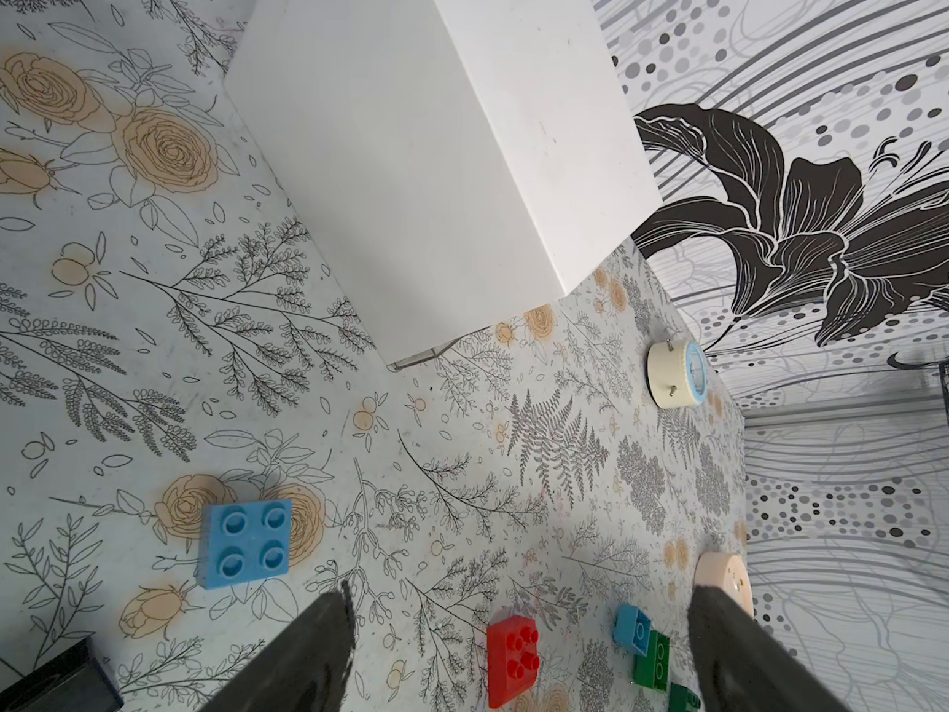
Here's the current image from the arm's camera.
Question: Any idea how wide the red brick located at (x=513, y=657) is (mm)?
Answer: 36 millimeters

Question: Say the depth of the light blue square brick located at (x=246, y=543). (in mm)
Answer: 184 millimeters

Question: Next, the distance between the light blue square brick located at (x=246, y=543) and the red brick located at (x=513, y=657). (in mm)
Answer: 194 millimeters

